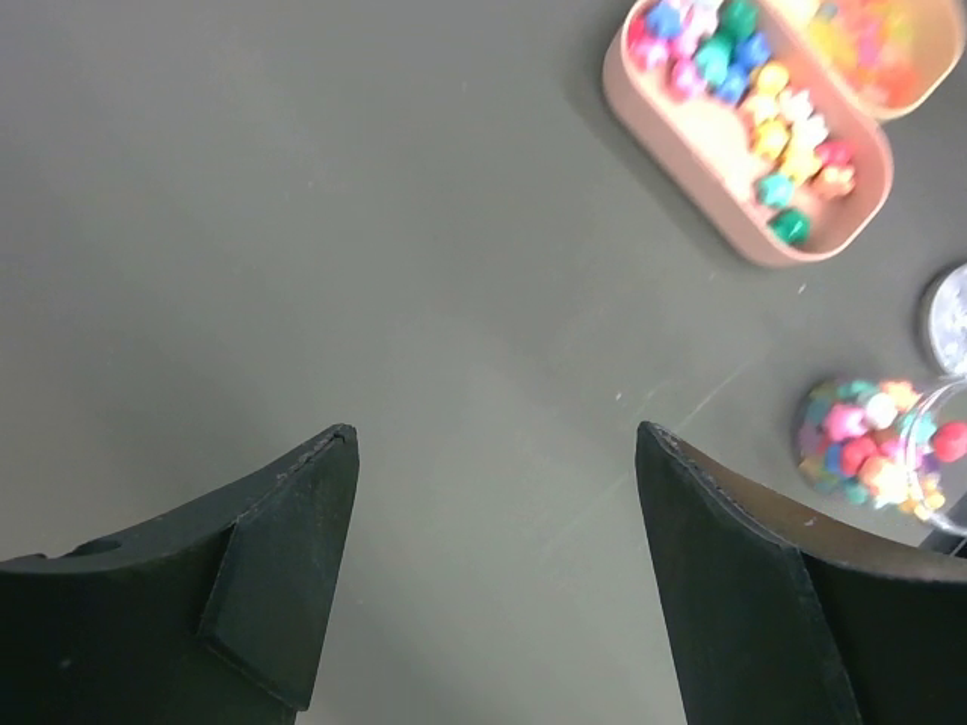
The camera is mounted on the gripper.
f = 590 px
the jar at (x=884, y=453) forward offset from the jaw tips along the tool axis: 10.2 centimeters
fingers to the candies at (x=846, y=423) forward along the tool axis: 12.1 centimeters
left/right shift for the jar at (x=884, y=453): 23.0 centimeters right
the candies at (x=846, y=423) offset from gripper (L/R): 21.3 centimeters right
